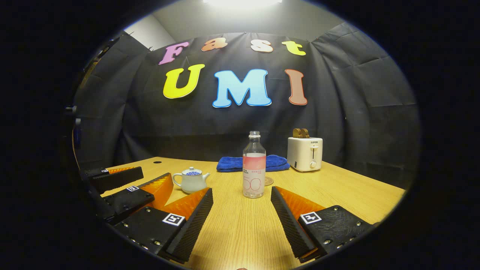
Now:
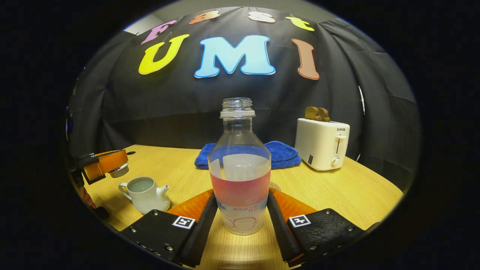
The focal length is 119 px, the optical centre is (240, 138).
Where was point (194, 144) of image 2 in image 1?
[211, 157]
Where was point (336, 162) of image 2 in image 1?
[313, 165]
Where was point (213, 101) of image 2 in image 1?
[228, 126]
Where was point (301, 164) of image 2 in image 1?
[290, 168]
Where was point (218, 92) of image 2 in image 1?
[231, 119]
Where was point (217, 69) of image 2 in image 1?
[229, 101]
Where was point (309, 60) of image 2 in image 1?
[298, 88]
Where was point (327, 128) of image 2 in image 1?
[304, 142]
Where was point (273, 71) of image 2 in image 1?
[270, 102]
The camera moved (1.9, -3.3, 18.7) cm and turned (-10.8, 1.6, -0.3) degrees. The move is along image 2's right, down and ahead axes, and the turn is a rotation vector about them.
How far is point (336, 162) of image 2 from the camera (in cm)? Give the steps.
Same point in image 1: (313, 165)
Lens distortion: too large to triangulate
Estimated depth ≈ 25.3 cm
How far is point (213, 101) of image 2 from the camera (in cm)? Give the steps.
Same point in image 1: (228, 126)
Lens distortion: too large to triangulate
Estimated depth ≈ 46.8 cm
